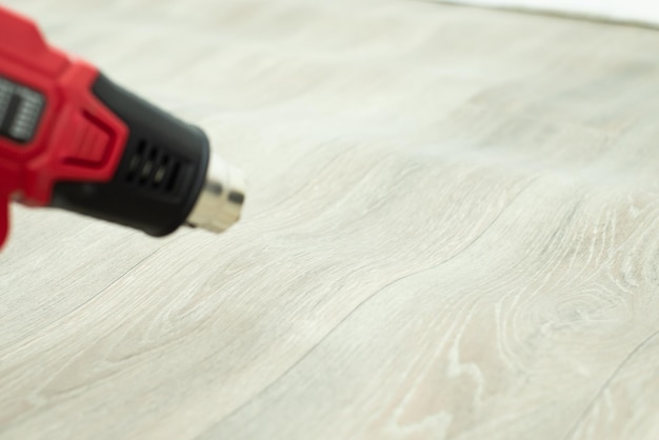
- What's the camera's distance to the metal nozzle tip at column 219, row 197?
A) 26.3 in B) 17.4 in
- A)
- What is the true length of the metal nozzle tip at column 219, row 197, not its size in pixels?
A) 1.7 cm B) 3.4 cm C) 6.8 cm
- B)
